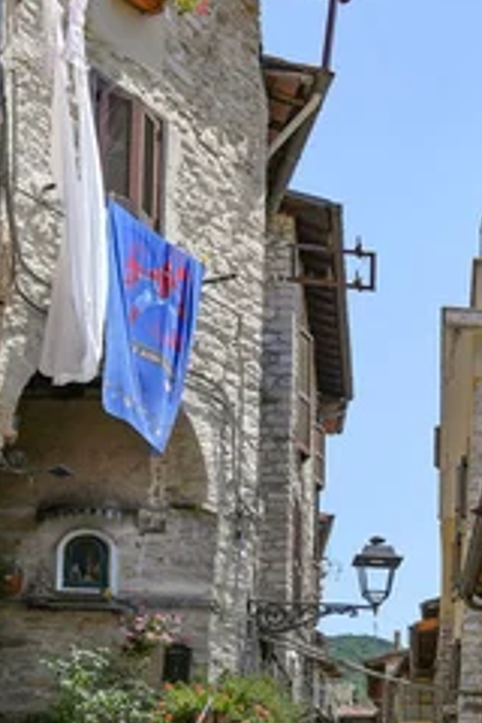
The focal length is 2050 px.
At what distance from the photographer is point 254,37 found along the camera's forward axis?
20.4 metres

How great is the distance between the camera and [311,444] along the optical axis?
1137 inches

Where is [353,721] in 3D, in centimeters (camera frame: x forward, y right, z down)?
(6068, 336, 1069)

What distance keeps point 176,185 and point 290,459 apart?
6318mm

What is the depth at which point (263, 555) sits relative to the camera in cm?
2379

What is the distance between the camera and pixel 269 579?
23.8 metres

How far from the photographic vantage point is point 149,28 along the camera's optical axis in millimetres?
18393

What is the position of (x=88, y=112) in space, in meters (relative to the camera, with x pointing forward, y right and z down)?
(14.72, -1.09, -1.78)

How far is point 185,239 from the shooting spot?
736 inches

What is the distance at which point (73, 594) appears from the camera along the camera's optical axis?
17.4 meters

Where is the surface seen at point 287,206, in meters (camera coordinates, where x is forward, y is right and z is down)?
(24.51, 0.56, -1.86)

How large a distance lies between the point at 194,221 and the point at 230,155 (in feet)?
3.81

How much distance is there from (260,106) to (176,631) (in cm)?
570

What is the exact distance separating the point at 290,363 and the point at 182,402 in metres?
6.12

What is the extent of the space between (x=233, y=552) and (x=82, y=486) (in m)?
1.59

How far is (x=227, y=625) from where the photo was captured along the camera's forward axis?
18.2 m

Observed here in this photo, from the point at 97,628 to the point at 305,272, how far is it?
9.41 meters

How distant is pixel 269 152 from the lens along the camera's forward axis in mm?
21114
